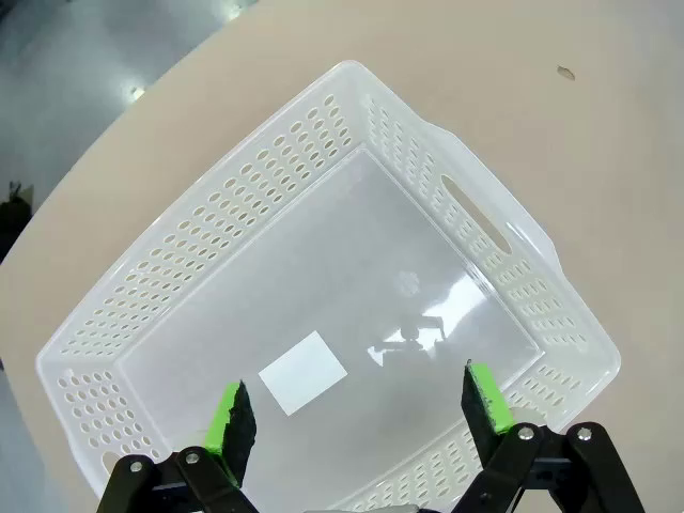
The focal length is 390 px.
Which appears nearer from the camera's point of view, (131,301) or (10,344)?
(131,301)

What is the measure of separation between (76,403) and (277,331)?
0.155 m

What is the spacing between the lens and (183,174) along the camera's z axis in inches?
10.97

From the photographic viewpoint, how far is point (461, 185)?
18.0 centimetres

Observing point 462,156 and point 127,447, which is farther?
point 127,447

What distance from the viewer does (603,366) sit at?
151mm

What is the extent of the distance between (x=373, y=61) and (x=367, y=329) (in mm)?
194

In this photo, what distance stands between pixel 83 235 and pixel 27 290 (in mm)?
104

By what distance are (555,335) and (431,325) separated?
3.02 inches

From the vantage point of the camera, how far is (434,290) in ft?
0.777

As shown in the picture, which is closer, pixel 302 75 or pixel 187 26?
pixel 302 75

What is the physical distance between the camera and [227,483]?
0.247 ft

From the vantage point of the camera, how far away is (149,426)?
0.256 metres

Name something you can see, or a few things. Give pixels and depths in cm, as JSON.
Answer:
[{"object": "white square label", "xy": [301, 372], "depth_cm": 24.5}]

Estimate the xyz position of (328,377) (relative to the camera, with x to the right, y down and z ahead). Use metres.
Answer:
(-0.008, 0.074, 0.241)

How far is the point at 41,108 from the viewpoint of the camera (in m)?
1.521

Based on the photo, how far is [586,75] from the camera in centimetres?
23.4

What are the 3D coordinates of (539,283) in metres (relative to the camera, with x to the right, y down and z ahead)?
(0.097, 0.011, 0.173)
